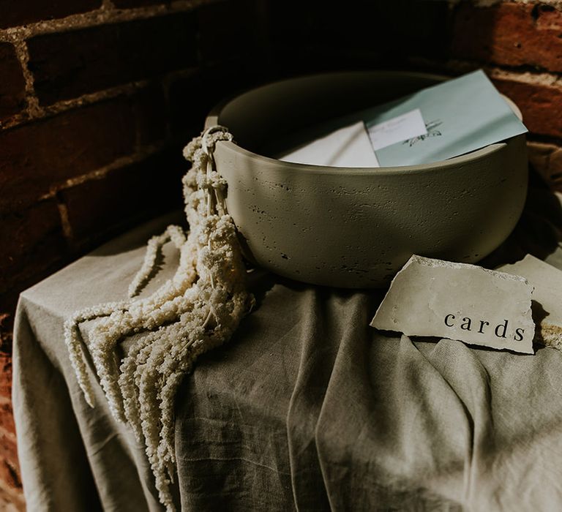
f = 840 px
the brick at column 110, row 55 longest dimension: 20.0 cm.
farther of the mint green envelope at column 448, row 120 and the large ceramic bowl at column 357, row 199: The mint green envelope.
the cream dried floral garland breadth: 15.8 cm.
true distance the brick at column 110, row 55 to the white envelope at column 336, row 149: 29.6 cm.
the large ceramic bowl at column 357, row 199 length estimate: 31.1 cm.
